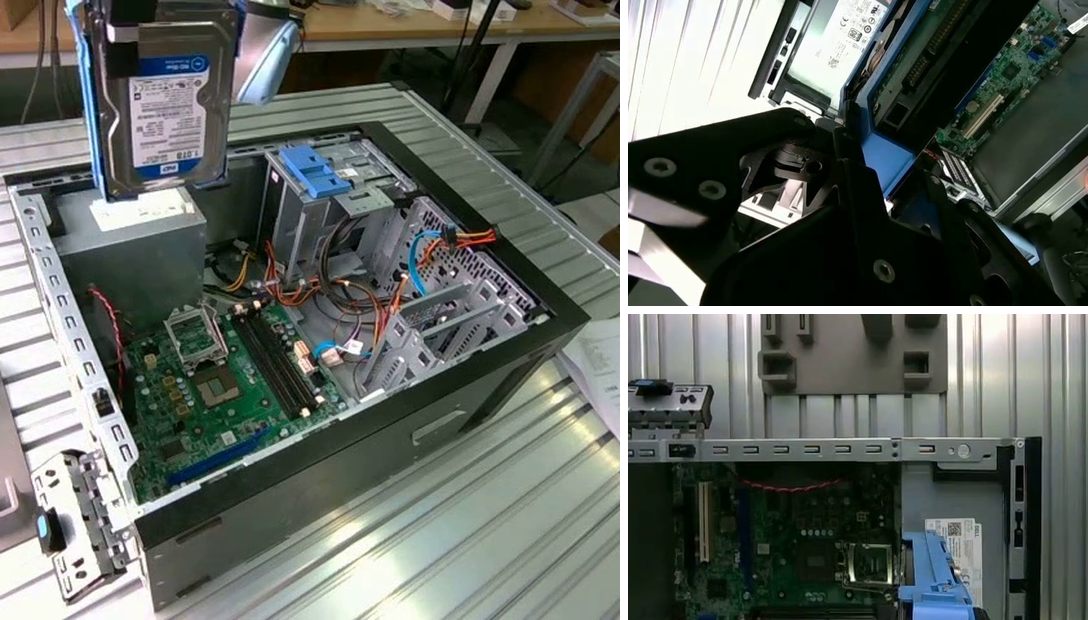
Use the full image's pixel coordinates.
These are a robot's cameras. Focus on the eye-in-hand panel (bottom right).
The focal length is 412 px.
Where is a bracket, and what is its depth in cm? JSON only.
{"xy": [653, 407], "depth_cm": 32.9}
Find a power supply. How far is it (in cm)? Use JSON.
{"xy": [962, 543], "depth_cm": 31.0}
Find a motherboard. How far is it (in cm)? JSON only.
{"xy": [802, 543], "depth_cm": 45.0}
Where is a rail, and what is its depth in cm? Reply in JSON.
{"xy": [934, 596], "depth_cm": 14.3}
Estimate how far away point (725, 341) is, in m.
0.458
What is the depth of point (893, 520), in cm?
45.0
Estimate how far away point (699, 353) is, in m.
0.458
